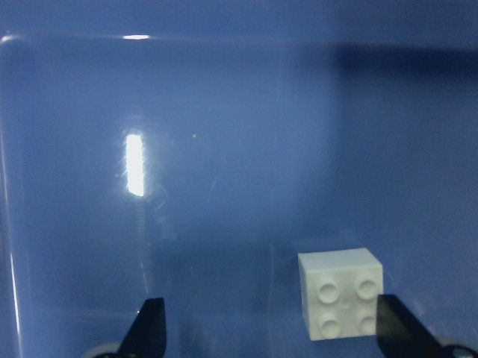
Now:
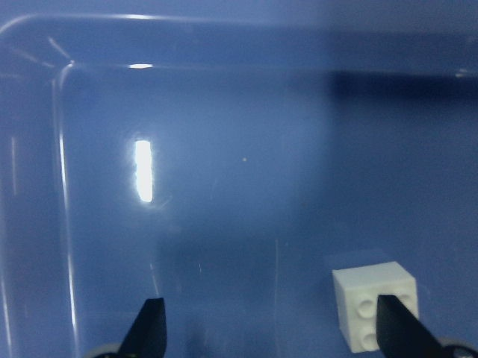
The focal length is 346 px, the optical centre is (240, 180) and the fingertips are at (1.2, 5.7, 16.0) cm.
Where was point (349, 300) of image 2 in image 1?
[311, 284]
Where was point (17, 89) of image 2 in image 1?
out of view
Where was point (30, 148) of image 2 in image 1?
out of view
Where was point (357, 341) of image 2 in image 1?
[316, 328]
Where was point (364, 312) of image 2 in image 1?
[325, 297]
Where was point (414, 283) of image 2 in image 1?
[381, 269]
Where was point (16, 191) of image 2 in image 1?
out of view
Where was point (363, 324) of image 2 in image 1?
[323, 310]
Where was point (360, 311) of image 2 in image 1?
[321, 296]
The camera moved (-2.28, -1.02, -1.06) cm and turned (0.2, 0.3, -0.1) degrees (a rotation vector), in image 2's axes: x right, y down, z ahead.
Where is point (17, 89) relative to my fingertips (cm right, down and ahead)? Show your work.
Match in image 1: out of view, so can't triangulate
Estimated depth ≈ 14.2 cm
Right of the camera = (x - centre x) × depth / focal length = (17 - 240) × 14.2 / 346 = -9.2 cm
Down from the camera = (y - centre y) × depth / focal length = (89 - 180) × 14.2 / 346 = -3.7 cm
From the fingertips = (right, down, depth) - fingertips = (-9.2, -3.7, 14.2) - (1.2, 5.7, 16.0) = (-10.4, -9.4, -1.8) cm
Between the fingers? no
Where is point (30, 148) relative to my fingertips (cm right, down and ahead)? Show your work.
Match in image 1: out of view, so can't triangulate
Estimated depth ≈ 15.2 cm
Right of the camera = (x - centre x) × depth / focal length = (30 - 240) × 15.2 / 346 = -9.2 cm
Down from the camera = (y - centre y) × depth / focal length = (148 - 180) × 15.2 / 346 = -1.4 cm
From the fingertips = (right, down, depth) - fingertips = (-9.2, -1.4, 15.2) - (1.2, 5.7, 16.0) = (-10.4, -7.1, -0.8) cm
Between the fingers? no
